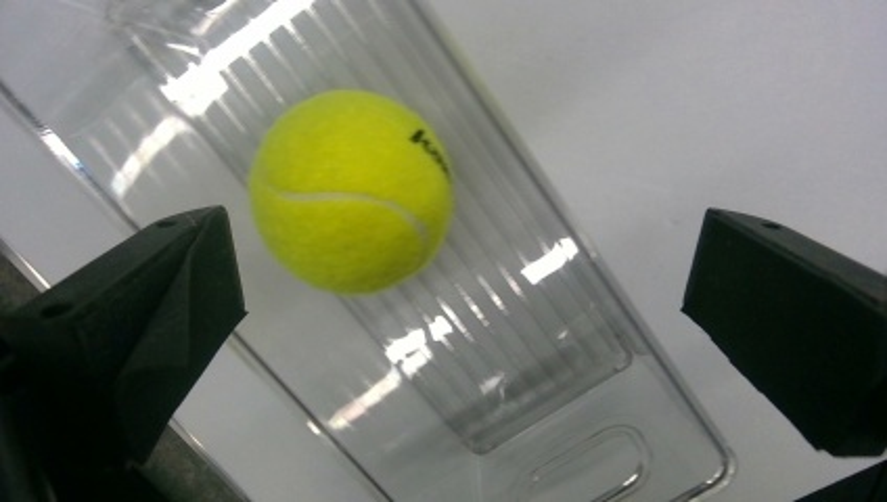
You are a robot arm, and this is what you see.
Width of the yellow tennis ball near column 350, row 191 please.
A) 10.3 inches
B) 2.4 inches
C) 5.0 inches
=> B
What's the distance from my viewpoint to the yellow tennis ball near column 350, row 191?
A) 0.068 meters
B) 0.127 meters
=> B
